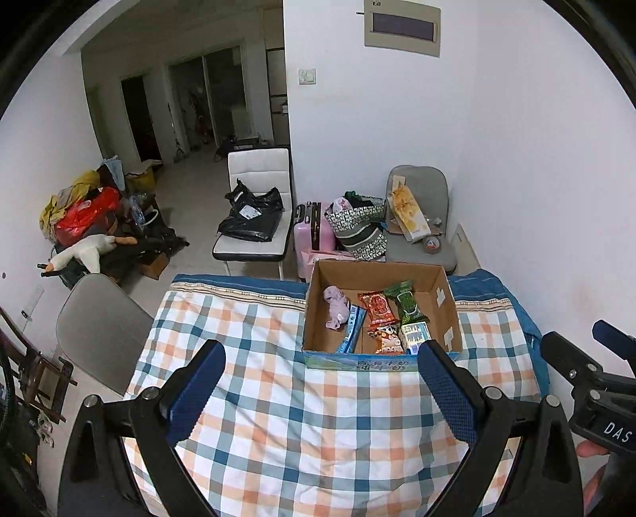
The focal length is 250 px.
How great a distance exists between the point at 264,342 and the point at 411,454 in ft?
1.414

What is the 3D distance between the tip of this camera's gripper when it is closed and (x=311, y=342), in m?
0.426

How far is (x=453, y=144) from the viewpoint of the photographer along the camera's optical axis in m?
1.084

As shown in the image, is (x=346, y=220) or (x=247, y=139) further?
(x=247, y=139)

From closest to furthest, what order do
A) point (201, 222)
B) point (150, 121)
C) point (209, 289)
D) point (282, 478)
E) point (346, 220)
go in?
point (282, 478), point (209, 289), point (346, 220), point (201, 222), point (150, 121)

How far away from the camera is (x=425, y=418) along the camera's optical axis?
0.427 meters

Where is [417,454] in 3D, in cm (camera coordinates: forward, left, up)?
(37.3, -20.3, -38.7)

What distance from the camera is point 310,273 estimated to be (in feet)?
4.536

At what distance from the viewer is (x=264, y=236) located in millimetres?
1307

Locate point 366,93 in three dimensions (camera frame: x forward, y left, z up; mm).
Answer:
(991, -235, 902)

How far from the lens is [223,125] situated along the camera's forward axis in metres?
3.638

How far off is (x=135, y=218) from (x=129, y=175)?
169.4cm

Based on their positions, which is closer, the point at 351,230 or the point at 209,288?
the point at 209,288

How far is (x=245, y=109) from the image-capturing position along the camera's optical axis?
3.417 metres

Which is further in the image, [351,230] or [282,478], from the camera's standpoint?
[351,230]

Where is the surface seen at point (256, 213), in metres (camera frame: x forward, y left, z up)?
(1.376, 0.374, 0.331)

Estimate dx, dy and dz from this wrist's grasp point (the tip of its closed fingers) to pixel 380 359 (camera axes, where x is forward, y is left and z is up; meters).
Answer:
(0.316, -0.118, -0.141)

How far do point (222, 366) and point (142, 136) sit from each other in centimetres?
503.7

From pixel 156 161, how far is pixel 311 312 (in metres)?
4.185

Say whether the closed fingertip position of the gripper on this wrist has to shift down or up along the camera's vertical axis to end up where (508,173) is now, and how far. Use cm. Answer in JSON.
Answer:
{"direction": "up", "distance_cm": 41.6}

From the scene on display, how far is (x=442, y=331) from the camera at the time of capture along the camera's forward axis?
0.536 m

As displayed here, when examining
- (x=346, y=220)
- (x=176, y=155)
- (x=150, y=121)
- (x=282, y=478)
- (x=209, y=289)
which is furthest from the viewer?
(x=176, y=155)

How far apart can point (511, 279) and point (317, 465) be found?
0.878 meters

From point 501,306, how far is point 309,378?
580 millimetres

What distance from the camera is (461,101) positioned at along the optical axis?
89.5 cm

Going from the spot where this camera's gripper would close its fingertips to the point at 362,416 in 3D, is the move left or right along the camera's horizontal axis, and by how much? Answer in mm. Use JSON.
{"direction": "right", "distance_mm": 89}

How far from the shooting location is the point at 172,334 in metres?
0.570
